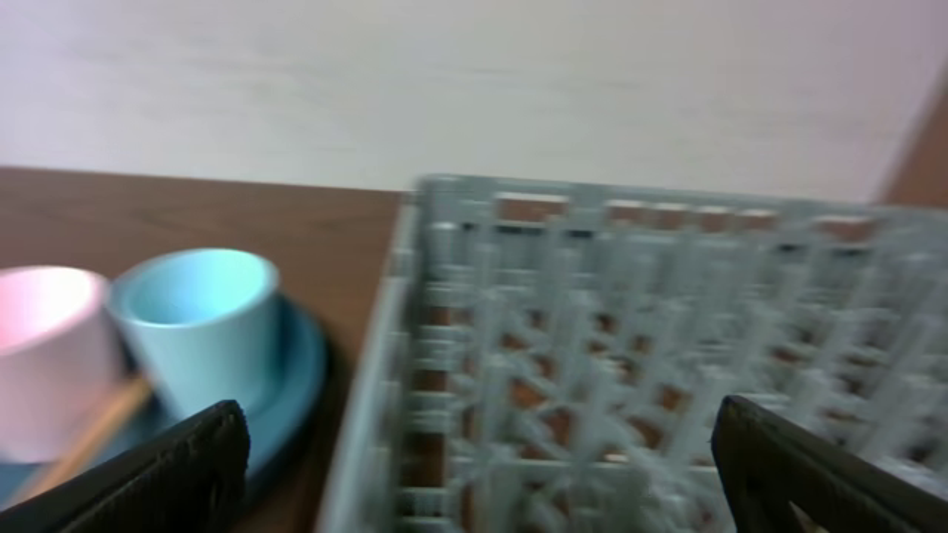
gap between jaw tips and the plate at [285, 422]? -> 213 mm
I'm aiming for the light-blue cup at [196, 301]: left or right from here? -> Left
How far in front of the end effector tip, along its axis, is the light-blue cup at [196, 301]? -> 181 mm
